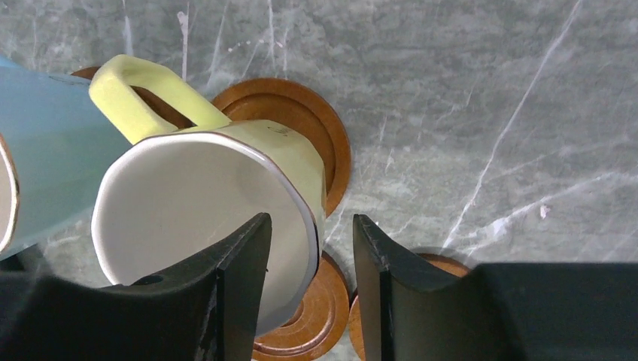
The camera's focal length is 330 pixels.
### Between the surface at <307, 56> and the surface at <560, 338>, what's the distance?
The surface at <307, 56> and the surface at <560, 338> sit about 208 mm from each other.

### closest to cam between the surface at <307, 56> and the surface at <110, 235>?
Looking at the surface at <307, 56> and the surface at <110, 235>, what sits nearer the lens is the surface at <110, 235>.

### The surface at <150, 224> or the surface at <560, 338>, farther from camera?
Between the surface at <150, 224> and the surface at <560, 338>, the more distant from the lens is the surface at <150, 224>.

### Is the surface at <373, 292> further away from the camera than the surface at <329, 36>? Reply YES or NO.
NO

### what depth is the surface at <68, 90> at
The image puts the surface at <68, 90> at a depth of 157 mm.

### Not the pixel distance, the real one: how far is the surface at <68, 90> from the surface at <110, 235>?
The surface at <68, 90> and the surface at <110, 235> are 88 mm apart.

